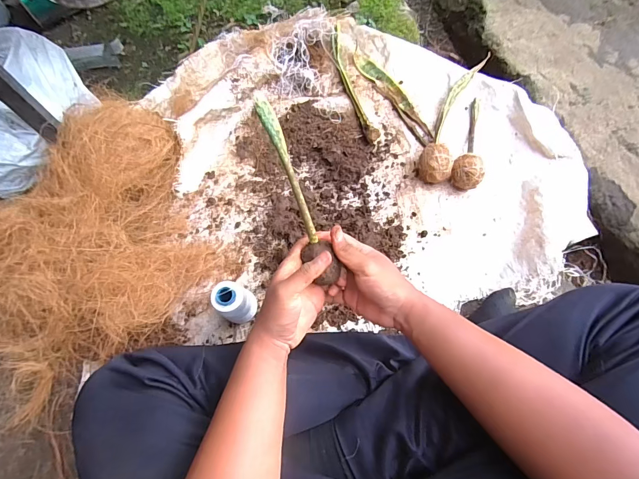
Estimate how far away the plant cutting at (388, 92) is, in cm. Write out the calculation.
Opposite edges: (356, 51), (433, 141)
Physical span ≈ 24.9 cm
Span in pixels = √((433 - 356)² + (141 - 51)²) = 118 px
Focal length ≈ 350 px
Distance = focal length · physical span / span in pixels = 350 · 24.9 / 118 = 73.9 cm
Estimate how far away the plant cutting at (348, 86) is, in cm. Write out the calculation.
Opposite edges: (332, 33), (375, 143)
Physical span ≈ 24.7 cm
Span in pixels = √((375 - 332)² + (143 - 33)²) = 118 px
Distance = focal length · physical span / span in pixels = 350 · 24.7 / 118 = 73.3 cm
